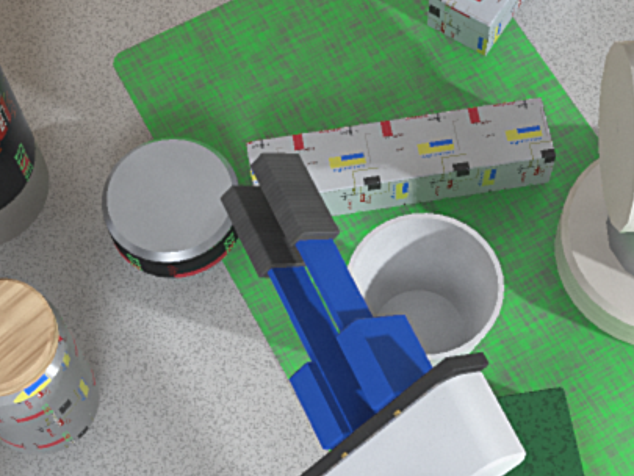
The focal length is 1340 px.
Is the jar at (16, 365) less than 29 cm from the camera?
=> nope
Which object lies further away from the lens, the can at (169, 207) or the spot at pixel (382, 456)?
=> can at (169, 207)
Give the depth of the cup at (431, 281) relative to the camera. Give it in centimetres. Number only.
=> 81.5
